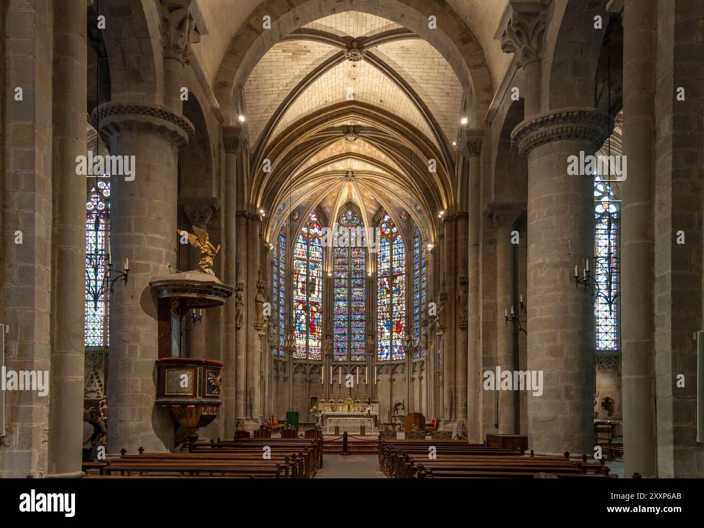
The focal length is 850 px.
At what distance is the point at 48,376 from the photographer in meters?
9.95

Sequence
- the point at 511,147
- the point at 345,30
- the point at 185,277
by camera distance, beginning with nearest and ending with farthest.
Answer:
the point at 185,277 → the point at 511,147 → the point at 345,30

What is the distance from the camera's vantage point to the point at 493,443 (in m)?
20.8

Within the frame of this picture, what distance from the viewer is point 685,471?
33.0 feet

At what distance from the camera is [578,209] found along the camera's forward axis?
16.2 meters

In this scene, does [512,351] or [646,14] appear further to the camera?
[512,351]

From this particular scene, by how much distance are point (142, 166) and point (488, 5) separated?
33.6 feet

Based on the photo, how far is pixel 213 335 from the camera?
21.9 meters

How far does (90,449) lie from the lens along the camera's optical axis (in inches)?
706

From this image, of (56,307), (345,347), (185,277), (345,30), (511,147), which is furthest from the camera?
(345,347)

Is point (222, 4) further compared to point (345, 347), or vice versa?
point (345, 347)

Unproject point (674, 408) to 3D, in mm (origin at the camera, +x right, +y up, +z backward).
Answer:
(3848, -1725, -10164)

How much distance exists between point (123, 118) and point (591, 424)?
34.3 feet

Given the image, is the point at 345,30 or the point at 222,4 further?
the point at 345,30

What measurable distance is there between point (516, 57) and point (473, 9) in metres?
5.05

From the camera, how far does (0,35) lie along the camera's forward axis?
9929 millimetres

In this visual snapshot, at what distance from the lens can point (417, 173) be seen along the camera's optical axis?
3788 cm

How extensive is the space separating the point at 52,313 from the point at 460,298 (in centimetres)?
2040

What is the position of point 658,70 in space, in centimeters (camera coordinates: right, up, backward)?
(396, 250, -1099)

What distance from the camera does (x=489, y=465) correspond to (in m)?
12.3

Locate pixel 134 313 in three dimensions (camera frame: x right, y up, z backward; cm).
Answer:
(-398, -90, -1559)

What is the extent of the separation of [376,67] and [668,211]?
21.5m

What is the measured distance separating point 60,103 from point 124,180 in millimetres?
4839
